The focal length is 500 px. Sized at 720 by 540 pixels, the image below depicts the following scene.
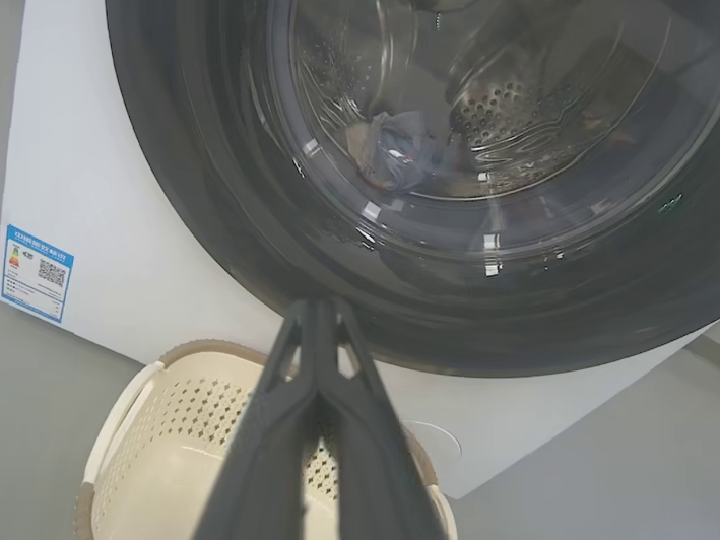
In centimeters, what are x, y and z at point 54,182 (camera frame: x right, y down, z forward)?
(-28.7, -8.2, 44.7)

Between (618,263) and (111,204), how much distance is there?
1.434ft

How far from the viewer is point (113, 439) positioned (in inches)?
14.46

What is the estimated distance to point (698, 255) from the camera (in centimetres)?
35.6

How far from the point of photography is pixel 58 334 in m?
0.550

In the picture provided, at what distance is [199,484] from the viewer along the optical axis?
1.718ft

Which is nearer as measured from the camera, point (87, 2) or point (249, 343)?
point (87, 2)

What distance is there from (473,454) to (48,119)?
53.4 cm

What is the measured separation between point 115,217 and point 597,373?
0.468 metres

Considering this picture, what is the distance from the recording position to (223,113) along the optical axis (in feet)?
1.182

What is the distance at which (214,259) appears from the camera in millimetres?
429

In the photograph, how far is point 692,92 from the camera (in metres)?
0.332

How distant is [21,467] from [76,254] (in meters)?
0.208

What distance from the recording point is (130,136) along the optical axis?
1.329 feet

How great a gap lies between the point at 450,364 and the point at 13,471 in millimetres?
409

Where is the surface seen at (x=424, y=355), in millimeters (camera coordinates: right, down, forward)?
(55, 74, 429)

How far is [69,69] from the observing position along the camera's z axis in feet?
1.245

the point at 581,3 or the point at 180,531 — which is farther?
the point at 180,531

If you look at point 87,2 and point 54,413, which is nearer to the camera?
point 87,2

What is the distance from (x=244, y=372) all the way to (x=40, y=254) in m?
0.250

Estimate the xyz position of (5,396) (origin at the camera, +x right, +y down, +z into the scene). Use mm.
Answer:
(-356, 128, 476)
